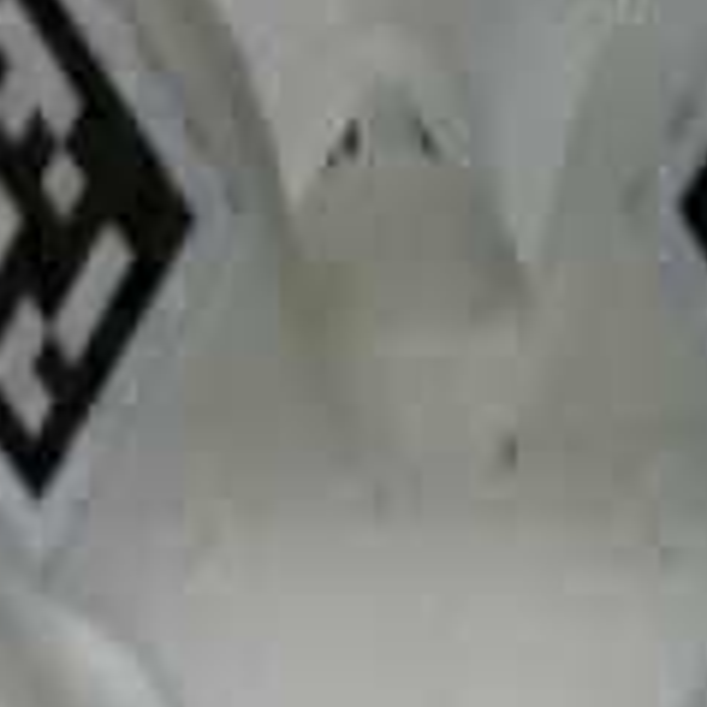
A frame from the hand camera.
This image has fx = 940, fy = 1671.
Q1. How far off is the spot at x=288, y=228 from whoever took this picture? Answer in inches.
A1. Approx. 3.1 in

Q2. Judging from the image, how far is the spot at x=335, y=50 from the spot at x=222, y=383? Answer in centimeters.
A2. Approx. 10.7 cm

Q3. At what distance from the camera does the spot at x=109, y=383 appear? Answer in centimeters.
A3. Approx. 7.5 cm

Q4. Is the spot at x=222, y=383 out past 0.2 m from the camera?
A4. No

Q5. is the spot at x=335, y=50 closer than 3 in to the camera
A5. No

